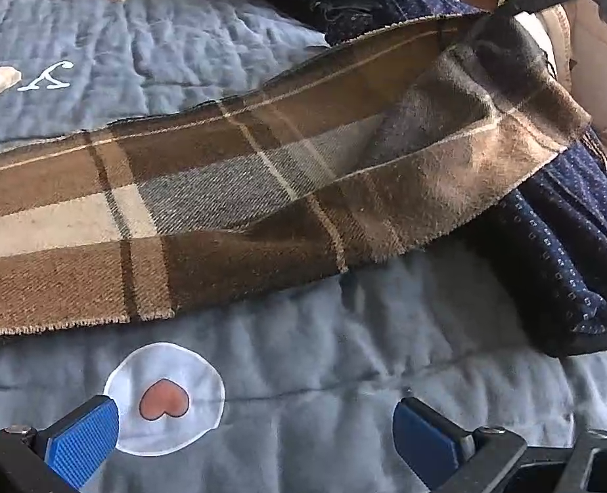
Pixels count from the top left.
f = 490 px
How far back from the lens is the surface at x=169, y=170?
approx. 36.0 centimetres
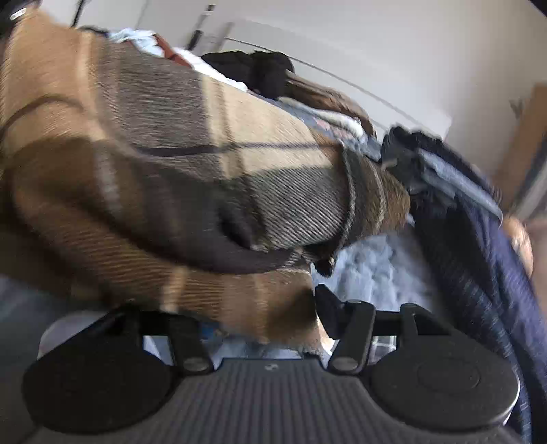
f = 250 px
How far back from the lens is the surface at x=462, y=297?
approx. 21.5 centimetres
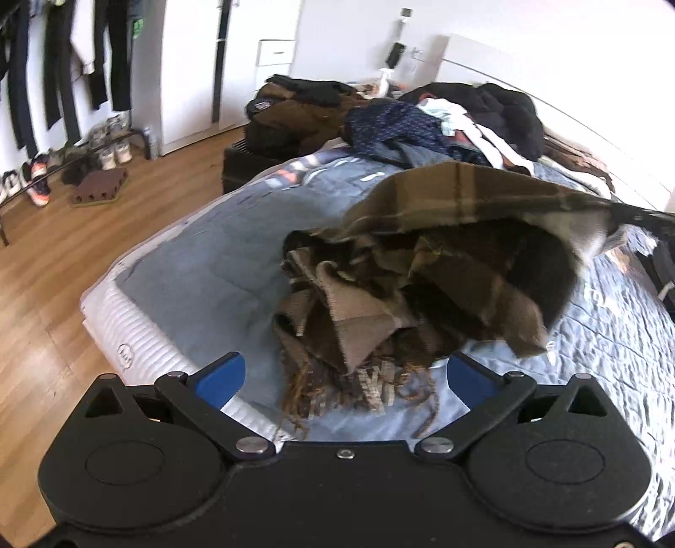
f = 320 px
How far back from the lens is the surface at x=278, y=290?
approx. 37.9 centimetres
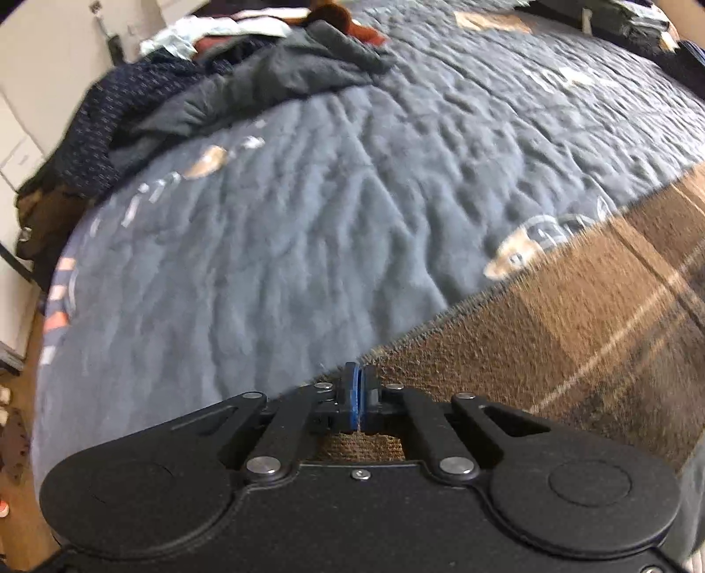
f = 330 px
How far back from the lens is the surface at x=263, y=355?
approx. 20.0 centimetres
